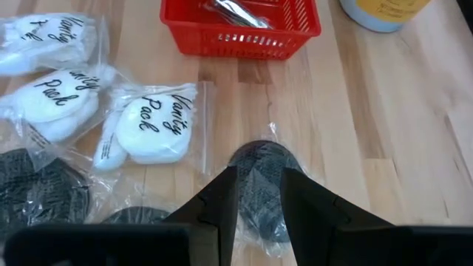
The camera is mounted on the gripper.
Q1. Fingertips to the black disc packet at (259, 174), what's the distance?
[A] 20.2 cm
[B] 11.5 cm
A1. B

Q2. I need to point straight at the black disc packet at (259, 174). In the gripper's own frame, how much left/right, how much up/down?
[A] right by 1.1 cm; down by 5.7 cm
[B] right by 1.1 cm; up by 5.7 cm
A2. A

